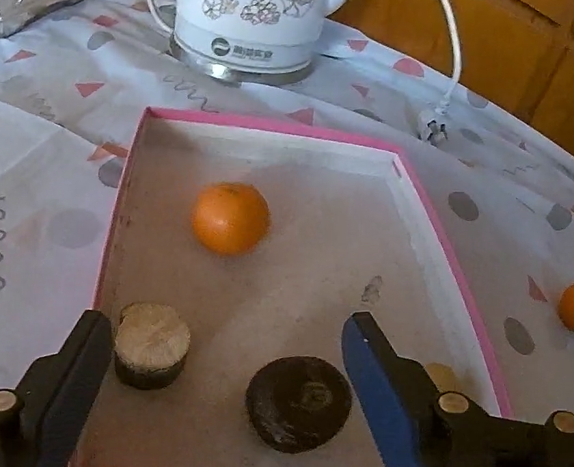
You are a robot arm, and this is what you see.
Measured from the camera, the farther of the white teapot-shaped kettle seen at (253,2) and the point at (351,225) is the white teapot-shaped kettle seen at (253,2).
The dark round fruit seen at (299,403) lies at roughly 0.153 meters from the camera.
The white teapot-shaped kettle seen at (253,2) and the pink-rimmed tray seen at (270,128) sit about 0.131 meters from each other.
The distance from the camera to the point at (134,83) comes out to 0.314 meters.
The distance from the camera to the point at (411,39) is 0.454 meters.
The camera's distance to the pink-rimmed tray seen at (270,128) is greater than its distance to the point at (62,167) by 0.036 meters.
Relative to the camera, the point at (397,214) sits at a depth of 0.285 meters.
